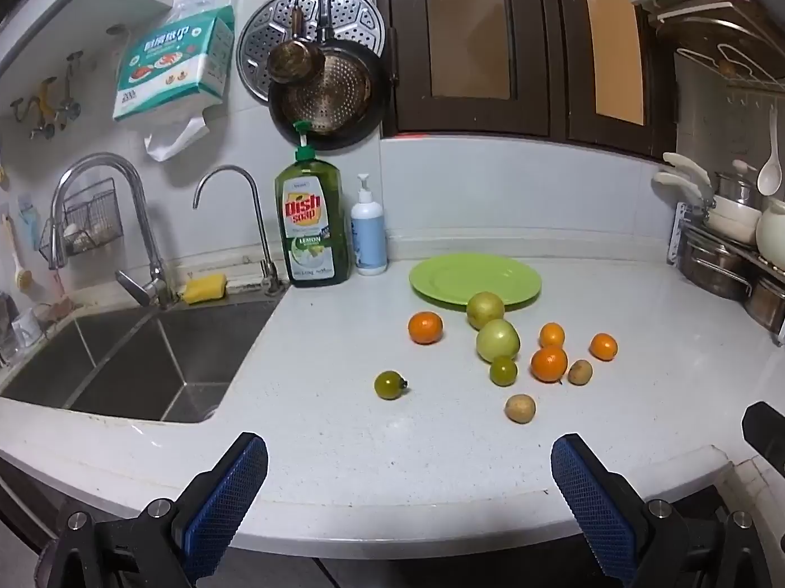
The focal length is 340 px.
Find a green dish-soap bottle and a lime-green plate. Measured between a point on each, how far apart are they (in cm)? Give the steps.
Green dish-soap bottle: pixel (308, 186), depth ≈ 50.3 cm
Lime-green plate: pixel (452, 277), depth ≈ 59.3 cm
Difference in the image plane ≈ 27.6 cm
Depth difference = 59.3 - 50.3 = 9.0 cm
Straight-line distance = √(difference in the image plane² + depth difference²) = √(27.6² + 9.0²) = 29.0 cm
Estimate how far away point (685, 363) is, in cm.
36.0
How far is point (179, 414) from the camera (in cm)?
62.4
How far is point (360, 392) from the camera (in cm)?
35.6
